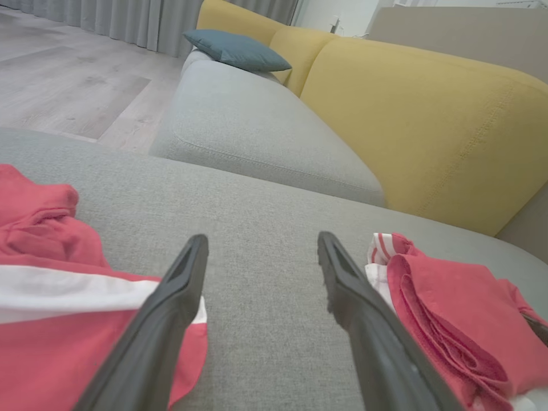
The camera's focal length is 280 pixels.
The spot at pixel [383, 173]: more than 200 centimeters from the lens or not?
No.
Find the distance between the spot at pixel [331, 383] and the camera.
17.6 centimeters.
Need the farther of the spot at pixel [104, 300] and the spot at pixel [165, 222] from the camera.
The spot at pixel [165, 222].
Say which is nearer to the lens: the spot at pixel [523, 146] or the spot at pixel [147, 353].
The spot at pixel [147, 353].
